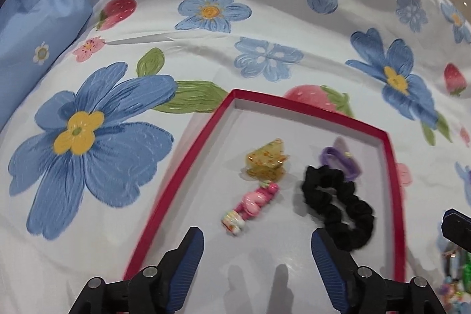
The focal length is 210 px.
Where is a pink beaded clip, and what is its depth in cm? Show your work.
Location: (253, 201)
Edges: (227, 229), (273, 182)
Span in pixels = √((273 - 227)² + (229 - 182)²) = 66 px
Physical span ≈ 5.8 cm
Depth = focal length · physical span / span in pixels = 210 · 5.8 / 66 = 18.5 cm
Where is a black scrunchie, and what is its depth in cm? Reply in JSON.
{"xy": [347, 238], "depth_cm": 15.9}
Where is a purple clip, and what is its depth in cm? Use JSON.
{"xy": [338, 157], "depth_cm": 21.0}
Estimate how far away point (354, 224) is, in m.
0.17
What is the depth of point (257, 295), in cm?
14.0
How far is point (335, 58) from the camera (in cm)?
32.4
